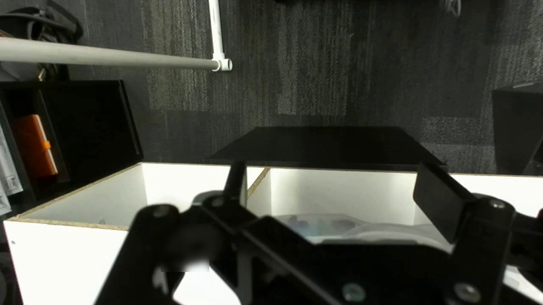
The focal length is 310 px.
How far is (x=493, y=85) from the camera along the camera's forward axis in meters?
0.960

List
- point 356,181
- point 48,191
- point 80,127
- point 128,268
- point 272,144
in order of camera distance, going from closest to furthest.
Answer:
point 128,268
point 356,181
point 272,144
point 48,191
point 80,127

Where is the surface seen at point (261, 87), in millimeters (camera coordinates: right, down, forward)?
(-40, -238, 1117)

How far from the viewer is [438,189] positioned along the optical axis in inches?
5.48

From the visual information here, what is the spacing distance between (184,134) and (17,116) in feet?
1.685

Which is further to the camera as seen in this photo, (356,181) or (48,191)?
(48,191)

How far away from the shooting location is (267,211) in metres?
0.630

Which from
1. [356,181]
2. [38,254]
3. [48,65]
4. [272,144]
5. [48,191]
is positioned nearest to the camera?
[38,254]

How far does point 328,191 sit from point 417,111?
0.570m

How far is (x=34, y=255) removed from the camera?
1.421 ft

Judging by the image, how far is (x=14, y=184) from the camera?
79.6 cm

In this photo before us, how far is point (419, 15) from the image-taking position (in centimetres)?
96.1

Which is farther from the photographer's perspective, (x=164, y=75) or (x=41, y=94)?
(x=164, y=75)

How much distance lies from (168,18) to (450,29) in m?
0.941

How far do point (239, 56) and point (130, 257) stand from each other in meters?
1.091

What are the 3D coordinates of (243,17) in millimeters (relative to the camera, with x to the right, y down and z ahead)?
(-100, -473, 1072)

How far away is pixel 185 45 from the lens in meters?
1.138

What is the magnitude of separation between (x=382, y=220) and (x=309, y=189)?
16.0 centimetres

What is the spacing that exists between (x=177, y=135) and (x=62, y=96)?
0.401m

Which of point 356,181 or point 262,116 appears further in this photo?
point 262,116

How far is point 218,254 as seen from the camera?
0.384 feet

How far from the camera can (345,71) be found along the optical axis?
1.044 meters

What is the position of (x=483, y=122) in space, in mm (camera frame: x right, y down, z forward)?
(672, -101, 992)
